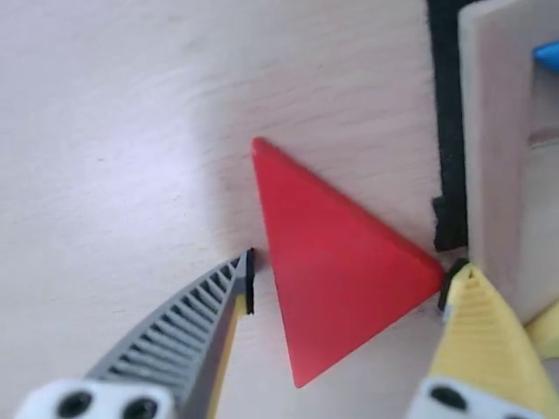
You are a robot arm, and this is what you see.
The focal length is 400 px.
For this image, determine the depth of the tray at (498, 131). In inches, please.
The distance between the lens and the tray at (498, 131) is 3.5in.
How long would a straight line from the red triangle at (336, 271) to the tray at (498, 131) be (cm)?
The distance separating the red triangle at (336, 271) and the tray at (498, 131) is roughly 5.4cm.
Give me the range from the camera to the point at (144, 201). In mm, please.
The point at (144, 201) has a depth from the camera of 104mm.
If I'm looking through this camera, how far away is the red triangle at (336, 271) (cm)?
From where the picture was taken, the red triangle at (336, 271) is about 11.5cm away.
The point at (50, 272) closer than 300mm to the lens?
yes
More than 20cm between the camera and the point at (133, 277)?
no
